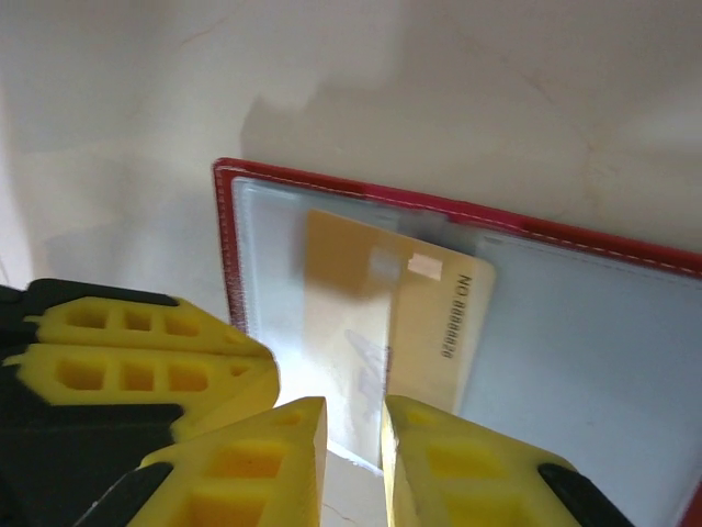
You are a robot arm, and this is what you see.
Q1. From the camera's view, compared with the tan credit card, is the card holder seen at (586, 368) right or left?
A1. right

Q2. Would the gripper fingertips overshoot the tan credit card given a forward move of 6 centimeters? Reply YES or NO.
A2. YES

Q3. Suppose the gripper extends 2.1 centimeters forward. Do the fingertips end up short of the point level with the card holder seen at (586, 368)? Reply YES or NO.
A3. NO

